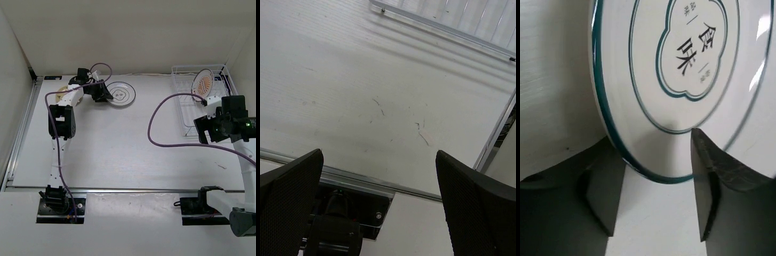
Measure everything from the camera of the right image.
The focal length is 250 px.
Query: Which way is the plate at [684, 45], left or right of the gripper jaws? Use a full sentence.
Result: To line up with the plate at [684, 45], the gripper must shift right.
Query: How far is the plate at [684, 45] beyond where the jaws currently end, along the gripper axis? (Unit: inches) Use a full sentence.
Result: Moving straight along its axis, the tool tip reaches the level of the plate at [684, 45] after 1.8 in.
